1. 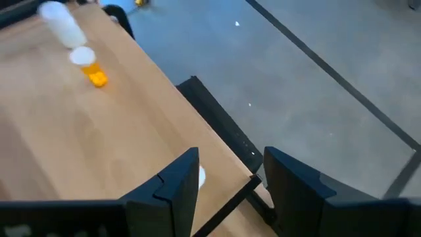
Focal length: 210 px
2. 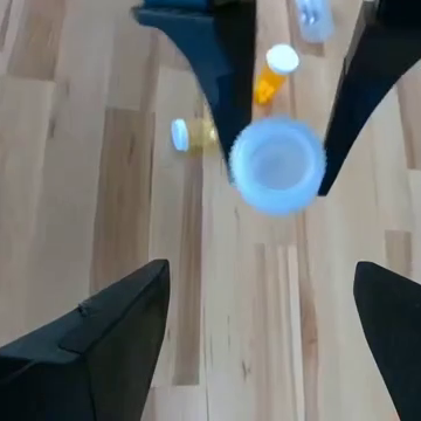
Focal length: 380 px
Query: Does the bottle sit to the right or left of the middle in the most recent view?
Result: right
